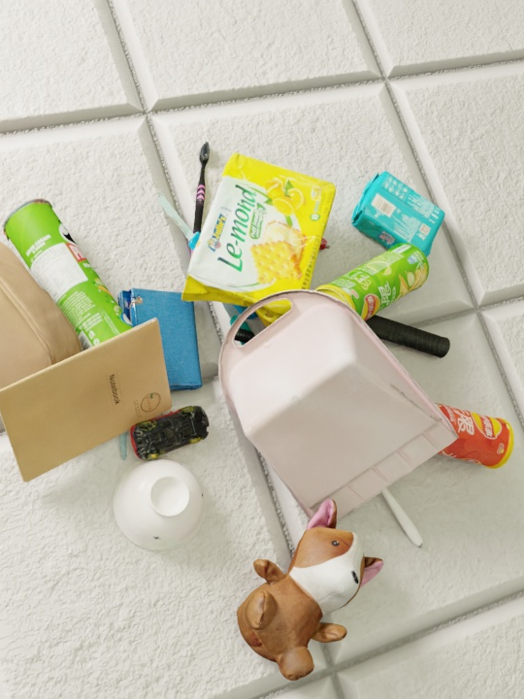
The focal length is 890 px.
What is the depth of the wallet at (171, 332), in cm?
116.1
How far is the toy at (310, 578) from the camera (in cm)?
108.3
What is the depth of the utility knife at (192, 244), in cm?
122.2
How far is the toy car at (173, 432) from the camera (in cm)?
113.0
